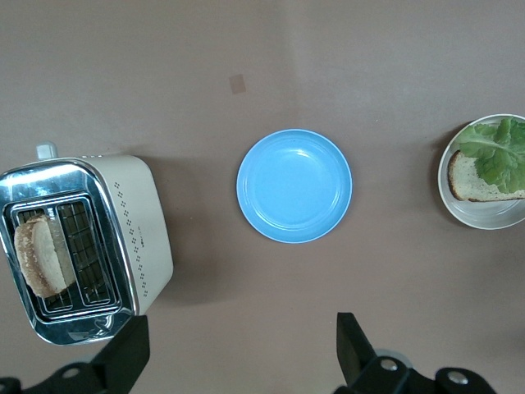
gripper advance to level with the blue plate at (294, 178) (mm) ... 407
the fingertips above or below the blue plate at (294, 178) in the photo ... below
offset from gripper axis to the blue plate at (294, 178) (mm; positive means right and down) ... (61, -66)
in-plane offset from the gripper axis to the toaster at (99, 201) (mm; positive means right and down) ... (-198, -40)
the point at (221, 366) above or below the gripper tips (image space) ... below
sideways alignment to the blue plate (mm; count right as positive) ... 61
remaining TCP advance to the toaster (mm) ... 237
